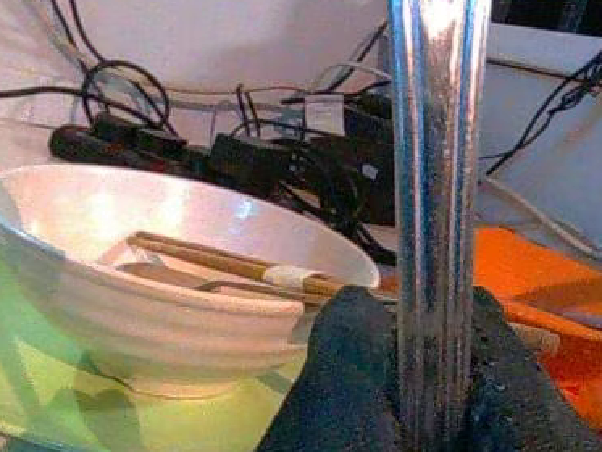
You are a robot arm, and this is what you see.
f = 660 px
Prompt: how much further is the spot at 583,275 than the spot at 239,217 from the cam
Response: Approximately 0.111 metres.

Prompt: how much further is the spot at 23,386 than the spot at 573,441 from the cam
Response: Approximately 0.192 metres.

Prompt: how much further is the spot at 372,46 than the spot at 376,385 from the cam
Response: Approximately 0.758 metres.

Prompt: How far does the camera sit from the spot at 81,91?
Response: Approximately 0.701 metres.

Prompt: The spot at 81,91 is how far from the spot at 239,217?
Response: Approximately 0.425 metres.

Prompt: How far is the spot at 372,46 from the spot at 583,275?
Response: Approximately 0.466 metres.

